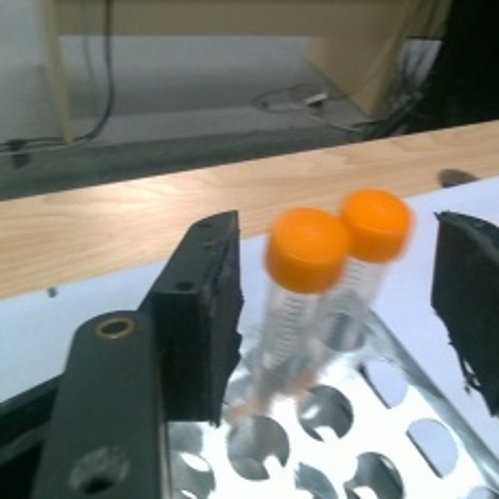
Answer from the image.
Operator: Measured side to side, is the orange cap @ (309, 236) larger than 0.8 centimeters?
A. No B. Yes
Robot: B
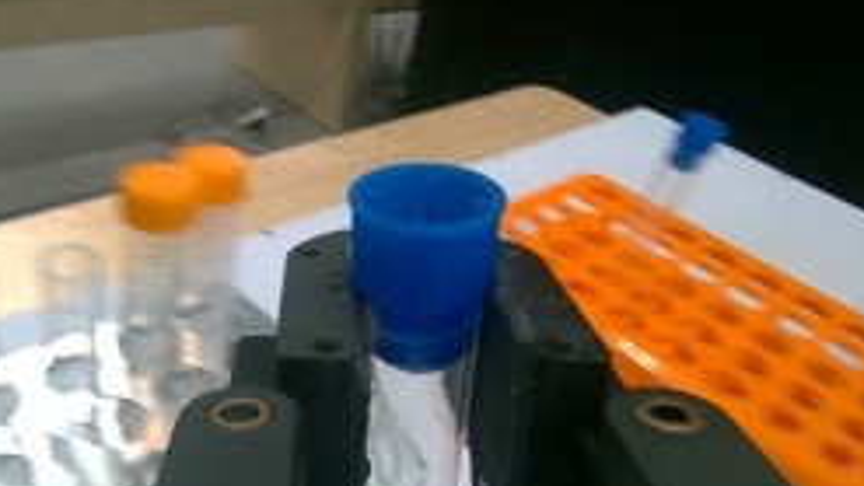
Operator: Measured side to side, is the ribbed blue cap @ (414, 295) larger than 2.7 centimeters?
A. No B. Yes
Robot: A
